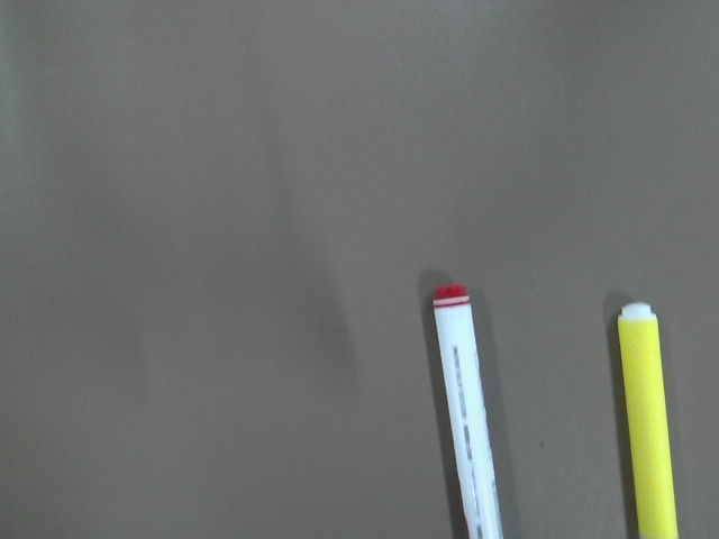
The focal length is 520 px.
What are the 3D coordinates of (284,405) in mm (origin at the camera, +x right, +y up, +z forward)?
(-32, -58, 224)

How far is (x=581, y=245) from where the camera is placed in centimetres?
23.3

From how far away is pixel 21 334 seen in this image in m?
0.221

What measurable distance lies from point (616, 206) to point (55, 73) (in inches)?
9.99

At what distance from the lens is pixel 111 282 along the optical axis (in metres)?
0.223

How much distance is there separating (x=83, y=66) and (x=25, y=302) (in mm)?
105

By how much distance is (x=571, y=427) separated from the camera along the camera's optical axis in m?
0.229

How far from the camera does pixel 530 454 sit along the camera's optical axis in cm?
22.8

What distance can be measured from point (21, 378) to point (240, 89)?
15.5cm

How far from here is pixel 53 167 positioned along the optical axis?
224 millimetres

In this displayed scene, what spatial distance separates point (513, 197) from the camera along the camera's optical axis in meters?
0.232

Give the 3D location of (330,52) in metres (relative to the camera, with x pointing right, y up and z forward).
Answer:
(-0.013, 0.097, 0.231)

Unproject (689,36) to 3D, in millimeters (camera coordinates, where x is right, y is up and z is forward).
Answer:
(152, 109, 240)

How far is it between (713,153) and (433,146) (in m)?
0.130

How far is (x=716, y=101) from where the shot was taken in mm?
239

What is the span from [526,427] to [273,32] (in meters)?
0.207

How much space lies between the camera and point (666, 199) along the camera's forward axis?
23.6 cm

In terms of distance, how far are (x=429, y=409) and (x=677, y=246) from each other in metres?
0.134
